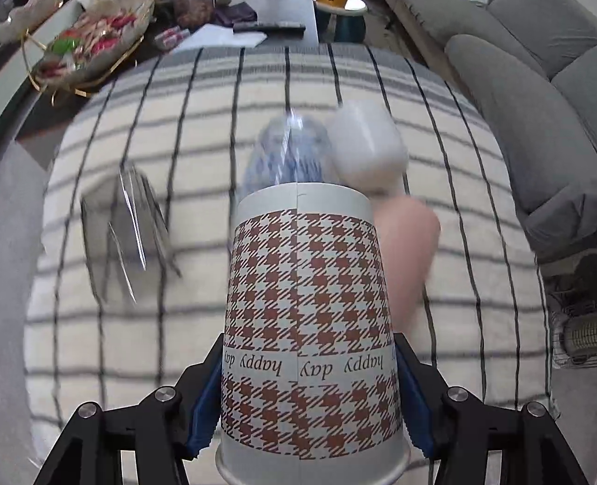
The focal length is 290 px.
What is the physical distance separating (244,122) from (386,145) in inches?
6.16

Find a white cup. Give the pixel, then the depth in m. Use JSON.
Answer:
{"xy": [368, 146], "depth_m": 0.230}

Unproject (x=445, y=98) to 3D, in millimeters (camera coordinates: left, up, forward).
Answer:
(-214, 220, 347)

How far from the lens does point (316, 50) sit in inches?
13.95

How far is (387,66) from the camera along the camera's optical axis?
35.7cm

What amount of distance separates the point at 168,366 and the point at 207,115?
0.261 m

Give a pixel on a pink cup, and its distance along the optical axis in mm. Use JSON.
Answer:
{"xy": [410, 249], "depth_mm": 190}

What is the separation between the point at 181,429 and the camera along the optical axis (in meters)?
0.062

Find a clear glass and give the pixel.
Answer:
[126, 235]

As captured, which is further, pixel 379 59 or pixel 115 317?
pixel 379 59

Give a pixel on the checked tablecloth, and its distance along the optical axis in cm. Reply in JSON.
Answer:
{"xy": [454, 323], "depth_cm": 23.4}

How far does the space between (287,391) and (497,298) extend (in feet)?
0.927

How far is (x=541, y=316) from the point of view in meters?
0.245

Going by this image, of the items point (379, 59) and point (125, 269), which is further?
point (379, 59)

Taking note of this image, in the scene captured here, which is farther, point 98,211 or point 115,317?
point 115,317

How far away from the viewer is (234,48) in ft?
1.130

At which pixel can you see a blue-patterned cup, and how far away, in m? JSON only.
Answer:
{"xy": [289, 156], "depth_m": 0.202}

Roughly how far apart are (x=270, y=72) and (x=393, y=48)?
1362mm

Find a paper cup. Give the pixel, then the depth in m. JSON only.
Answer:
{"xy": [310, 337], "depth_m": 0.070}

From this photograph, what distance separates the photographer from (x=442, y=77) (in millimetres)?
881

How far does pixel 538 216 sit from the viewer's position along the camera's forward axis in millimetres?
483

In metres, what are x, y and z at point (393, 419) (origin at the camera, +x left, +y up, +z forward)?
(-0.028, -0.053, 0.070)

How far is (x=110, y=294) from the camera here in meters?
0.214
